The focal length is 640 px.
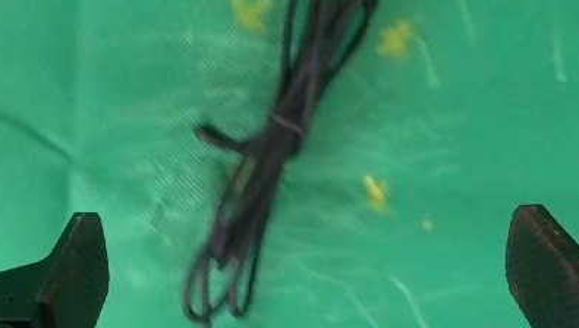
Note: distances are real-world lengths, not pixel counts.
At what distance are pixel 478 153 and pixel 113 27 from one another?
15.1 cm

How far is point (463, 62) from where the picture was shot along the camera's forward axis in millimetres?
255

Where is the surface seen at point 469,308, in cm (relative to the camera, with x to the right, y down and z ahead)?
(7.8, 6.3, 28.0)

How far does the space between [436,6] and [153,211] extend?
0.436 feet

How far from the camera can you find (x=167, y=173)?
0.240 m

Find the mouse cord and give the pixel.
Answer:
(283, 114)

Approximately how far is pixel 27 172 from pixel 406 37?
5.91 inches

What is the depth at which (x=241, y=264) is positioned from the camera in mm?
247

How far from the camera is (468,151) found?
0.263 meters

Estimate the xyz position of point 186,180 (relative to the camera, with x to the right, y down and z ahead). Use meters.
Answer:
(-0.039, 0.007, 0.242)

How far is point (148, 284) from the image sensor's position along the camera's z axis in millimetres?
247

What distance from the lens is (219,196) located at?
0.245 m

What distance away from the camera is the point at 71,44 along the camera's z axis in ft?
0.739

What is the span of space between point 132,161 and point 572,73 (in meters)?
0.181

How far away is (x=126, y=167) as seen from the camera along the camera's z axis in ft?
0.776
